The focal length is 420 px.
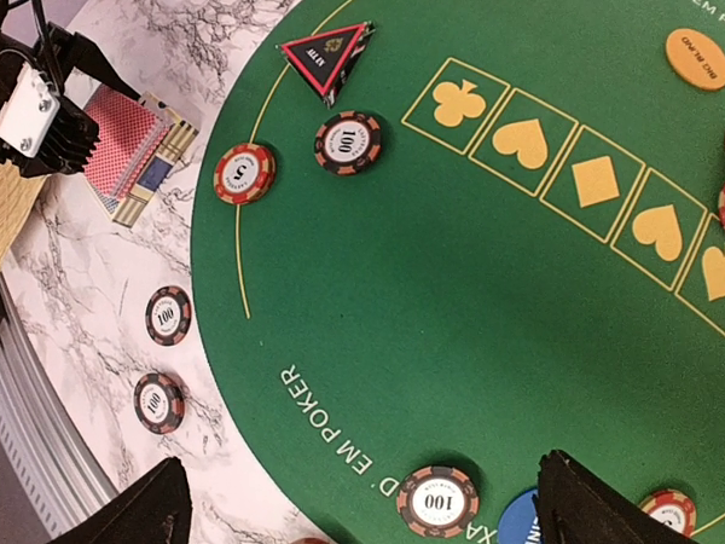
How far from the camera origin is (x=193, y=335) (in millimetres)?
248

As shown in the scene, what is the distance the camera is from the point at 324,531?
0.204 m

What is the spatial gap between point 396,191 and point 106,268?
228 mm

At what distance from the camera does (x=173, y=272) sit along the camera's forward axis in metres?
0.261

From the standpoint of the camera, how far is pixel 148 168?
25.9 centimetres

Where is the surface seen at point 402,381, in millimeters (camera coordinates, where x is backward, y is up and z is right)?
(-208, -56, 21)

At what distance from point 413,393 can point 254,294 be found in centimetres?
10.7

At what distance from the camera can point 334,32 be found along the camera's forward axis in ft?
0.807

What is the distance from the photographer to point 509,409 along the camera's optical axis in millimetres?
191

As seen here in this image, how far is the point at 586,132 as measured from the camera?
0.664 feet

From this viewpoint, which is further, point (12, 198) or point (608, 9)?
point (12, 198)

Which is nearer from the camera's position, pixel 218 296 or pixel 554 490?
pixel 554 490

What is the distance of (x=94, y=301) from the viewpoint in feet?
0.920

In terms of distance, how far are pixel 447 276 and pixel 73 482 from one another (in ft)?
1.131

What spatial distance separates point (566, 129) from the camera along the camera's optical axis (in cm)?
20.6

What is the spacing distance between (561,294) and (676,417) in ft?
0.310

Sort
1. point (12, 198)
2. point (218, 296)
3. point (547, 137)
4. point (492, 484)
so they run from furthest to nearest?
1. point (12, 198)
2. point (218, 296)
3. point (547, 137)
4. point (492, 484)

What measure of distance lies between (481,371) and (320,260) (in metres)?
0.105

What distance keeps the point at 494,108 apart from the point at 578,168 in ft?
0.192

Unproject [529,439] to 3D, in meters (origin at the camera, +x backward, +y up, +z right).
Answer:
(-0.186, -0.083, 0.084)

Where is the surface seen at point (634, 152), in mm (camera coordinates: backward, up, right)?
(-193, 67, 153)

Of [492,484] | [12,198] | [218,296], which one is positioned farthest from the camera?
[12,198]

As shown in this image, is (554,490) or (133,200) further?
(133,200)
